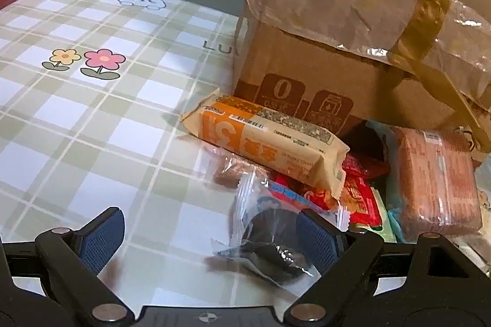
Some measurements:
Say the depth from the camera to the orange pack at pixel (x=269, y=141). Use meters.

0.220

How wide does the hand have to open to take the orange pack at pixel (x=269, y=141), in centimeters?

4.1

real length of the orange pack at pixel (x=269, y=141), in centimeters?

11.6

